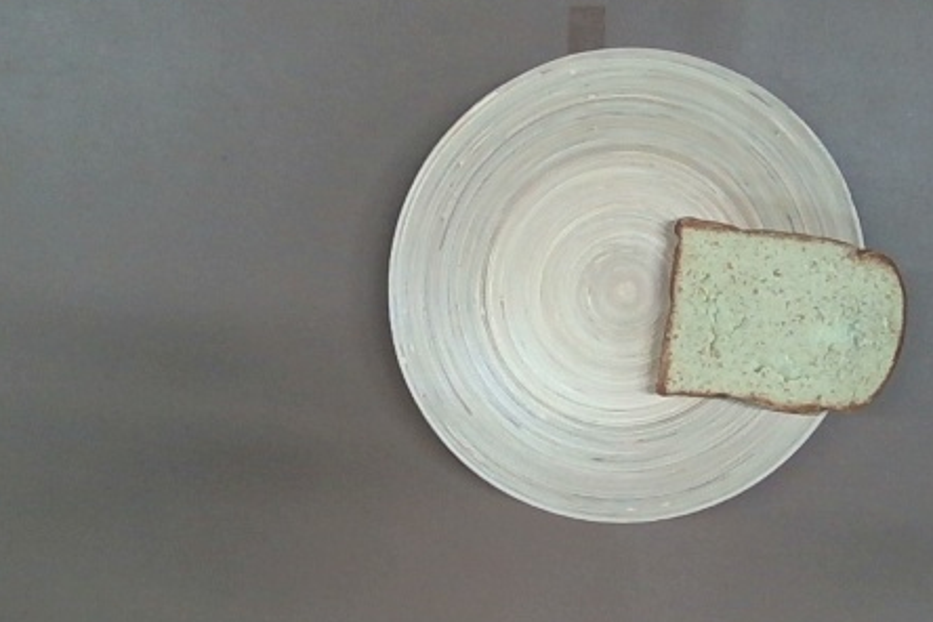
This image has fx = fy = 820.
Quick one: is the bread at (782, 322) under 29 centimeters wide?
Yes.
